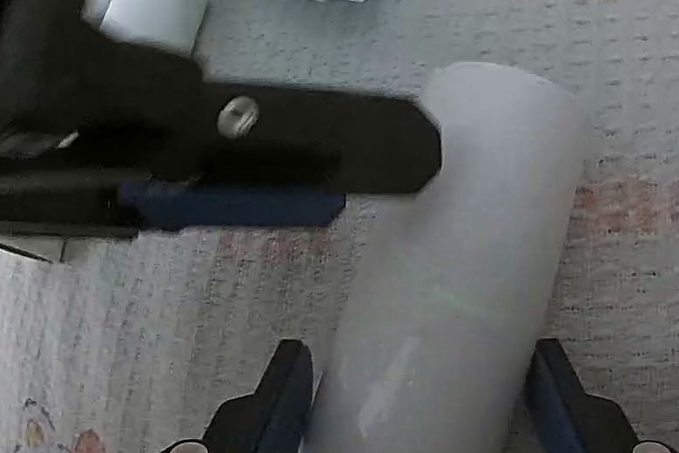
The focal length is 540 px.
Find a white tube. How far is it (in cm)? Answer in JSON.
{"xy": [443, 316], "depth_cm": 10.0}
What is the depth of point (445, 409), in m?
0.097
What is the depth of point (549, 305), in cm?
11.9
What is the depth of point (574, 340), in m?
0.114
